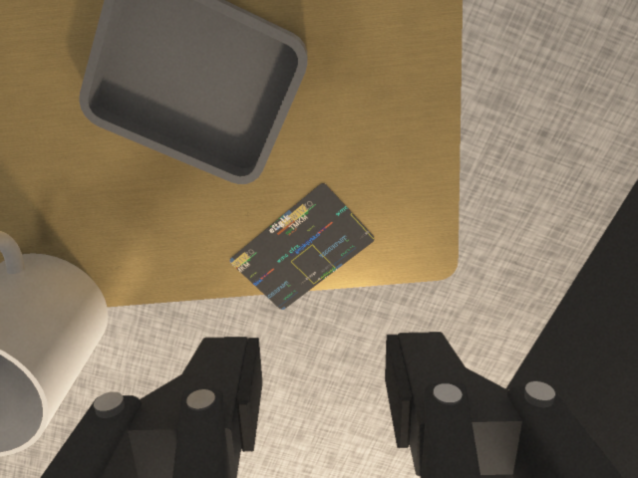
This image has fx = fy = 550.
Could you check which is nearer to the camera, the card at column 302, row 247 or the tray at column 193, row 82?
tray
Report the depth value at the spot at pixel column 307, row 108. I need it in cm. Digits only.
32.8
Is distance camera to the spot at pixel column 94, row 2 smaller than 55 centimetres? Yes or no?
Yes.
